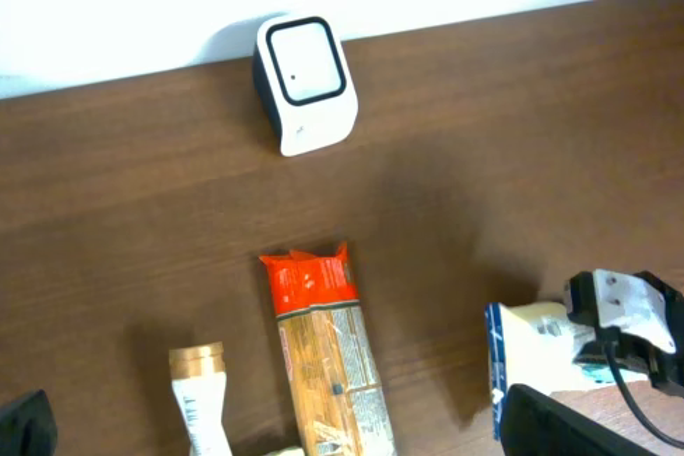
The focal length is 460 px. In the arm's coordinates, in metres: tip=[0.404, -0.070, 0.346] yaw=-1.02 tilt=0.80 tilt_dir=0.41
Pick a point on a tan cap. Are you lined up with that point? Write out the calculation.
Tan cap: at (197, 361)
Going straight down, the gripper lands at: (226, 408)
Gap right in the image ≈ -0.028 m
Gap up in the image ≈ 0.038 m
Image right, in the arm's axes = (cos(yaw), sin(yaw)) = (cos(-1.02), sin(-1.02)) = (0.523, -0.852)
Image up, in the arm's axes = (-sin(yaw), cos(yaw)) = (0.852, 0.523)
Move = gap right × image right + gap up × image up = -0.028 × (0.523, -0.852) + 0.038 × (0.852, 0.523) = (0.018, 0.044) m
Goal = tip + move = (0.404, -0.070) + (0.018, 0.044) = (0.422, -0.026) m
Distance to move = √(0.018² + 0.044²) = 0.048 m
Lined up (within 0.02 m)? 0.048 ≥ 0.02, so no
